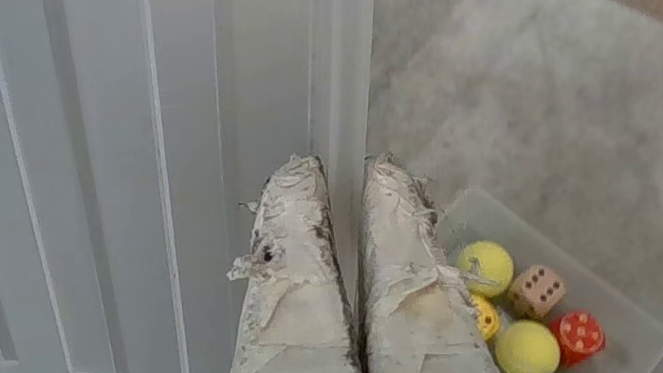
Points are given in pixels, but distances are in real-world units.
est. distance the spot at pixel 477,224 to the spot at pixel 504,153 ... 11.2 centimeters
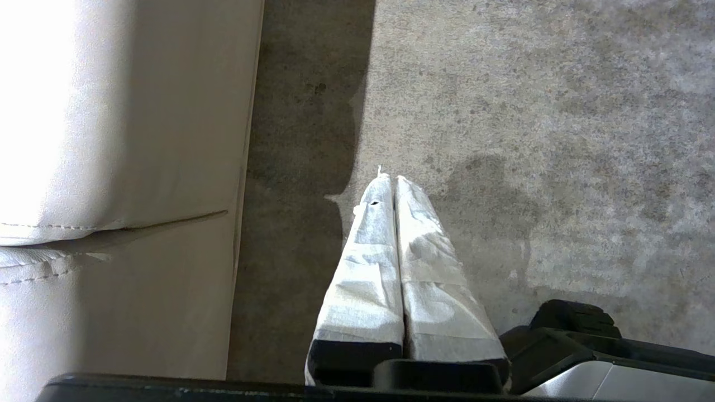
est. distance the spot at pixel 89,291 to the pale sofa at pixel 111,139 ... 7.5 centimeters
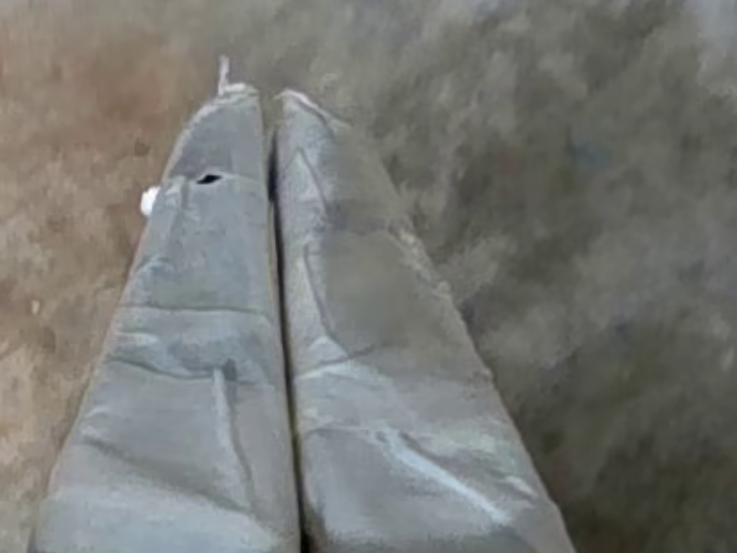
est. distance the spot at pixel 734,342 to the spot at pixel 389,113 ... 22.6 centimeters
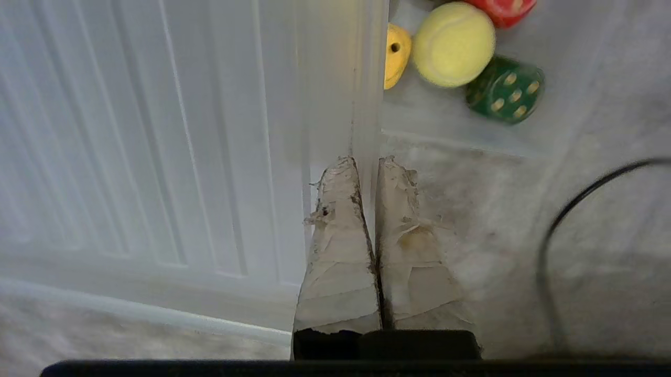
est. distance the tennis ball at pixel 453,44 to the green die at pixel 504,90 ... 6.4 centimeters
